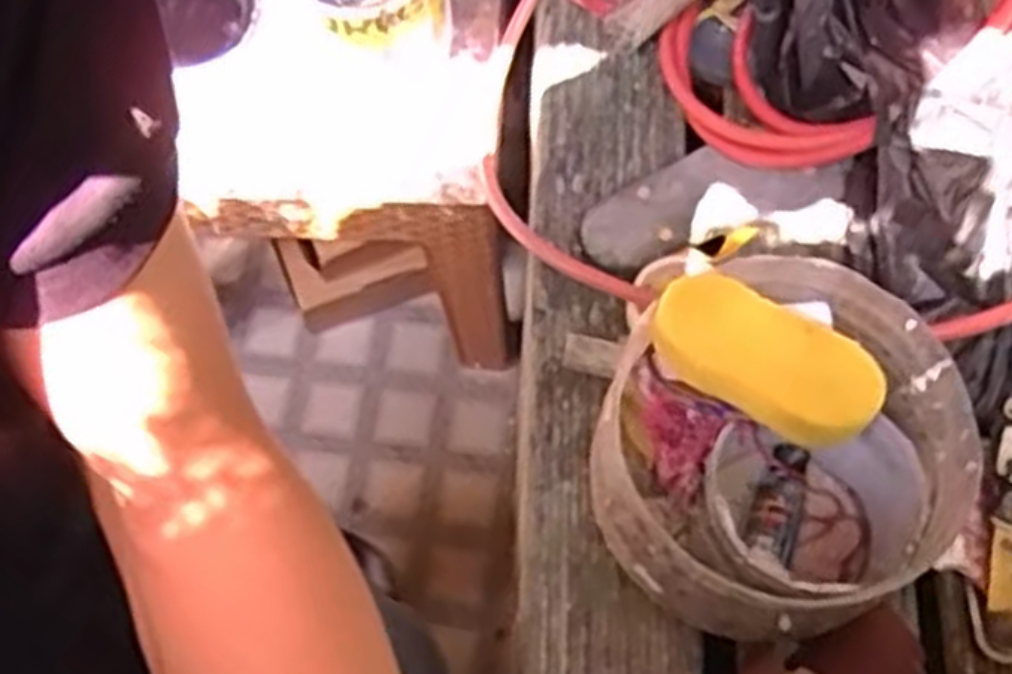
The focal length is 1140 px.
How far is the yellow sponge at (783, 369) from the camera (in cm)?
76.6
